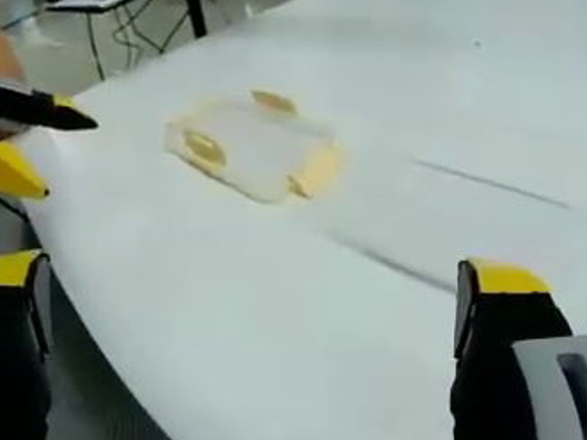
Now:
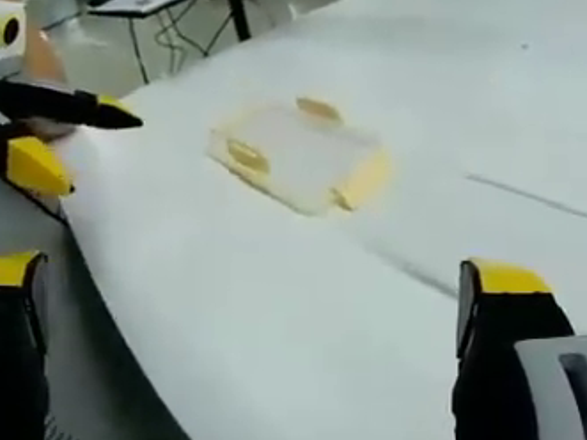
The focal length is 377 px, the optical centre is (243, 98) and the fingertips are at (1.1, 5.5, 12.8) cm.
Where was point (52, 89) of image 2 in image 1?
[10, 89]
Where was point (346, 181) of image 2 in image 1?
[302, 170]
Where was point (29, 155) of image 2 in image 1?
[2, 160]
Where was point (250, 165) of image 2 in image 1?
[208, 157]
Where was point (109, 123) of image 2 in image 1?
[66, 124]
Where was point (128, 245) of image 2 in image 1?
[86, 239]
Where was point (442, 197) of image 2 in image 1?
[399, 185]
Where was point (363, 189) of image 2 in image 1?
[319, 177]
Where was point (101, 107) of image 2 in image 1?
[58, 108]
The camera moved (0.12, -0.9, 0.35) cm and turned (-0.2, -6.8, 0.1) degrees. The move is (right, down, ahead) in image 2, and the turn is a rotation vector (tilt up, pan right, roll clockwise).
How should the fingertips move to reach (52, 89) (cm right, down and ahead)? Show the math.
Match in image 1: (10, 89)
Lens distortion: too large to triangulate
Depth by eye ≈ 29.1 cm
Right of the camera ≈ -16.2 cm
Down from the camera ≈ -0.7 cm
From the fingertips = (right, down, depth) − fingertips = (-16.2, -0.7, 29.1) − (1.1, 5.5, 12.8) = (-17.3, -6.2, 16.3) cm
Is that point where the fingertips would close? no
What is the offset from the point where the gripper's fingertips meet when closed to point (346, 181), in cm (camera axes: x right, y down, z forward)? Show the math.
Match in image 1: (302, 170)
Lens distortion: too large to triangulate
Depth by eye ≈ 29.0 cm
Right of the camera ≈ 8.3 cm
Down from the camera ≈ 6.7 cm
From the fingertips = (right, down, depth) − fingertips = (8.3, 6.7, 29.0) − (1.1, 5.5, 12.8) = (7.2, 1.2, 16.2) cm
Is that point where the fingertips would close? no
